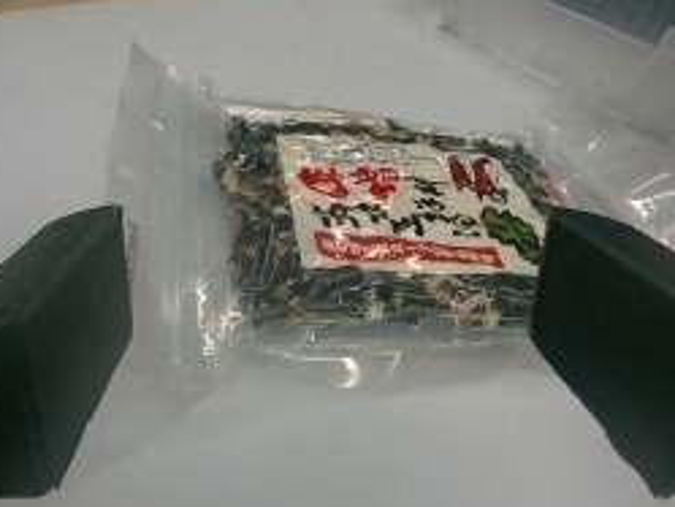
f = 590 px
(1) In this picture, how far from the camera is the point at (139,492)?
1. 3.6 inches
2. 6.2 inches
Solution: 2. 6.2 inches
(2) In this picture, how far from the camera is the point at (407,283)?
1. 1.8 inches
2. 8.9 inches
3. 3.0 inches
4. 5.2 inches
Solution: 2. 8.9 inches
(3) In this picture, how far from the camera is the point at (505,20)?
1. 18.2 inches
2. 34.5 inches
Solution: 1. 18.2 inches
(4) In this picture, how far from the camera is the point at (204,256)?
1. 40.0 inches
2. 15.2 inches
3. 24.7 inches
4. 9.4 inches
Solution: 4. 9.4 inches
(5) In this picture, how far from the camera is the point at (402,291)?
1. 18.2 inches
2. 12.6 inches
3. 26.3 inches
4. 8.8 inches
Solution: 4. 8.8 inches
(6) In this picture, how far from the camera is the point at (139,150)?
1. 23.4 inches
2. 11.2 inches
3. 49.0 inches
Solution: 2. 11.2 inches
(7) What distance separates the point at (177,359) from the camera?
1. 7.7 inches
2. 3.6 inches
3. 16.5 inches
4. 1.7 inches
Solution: 1. 7.7 inches
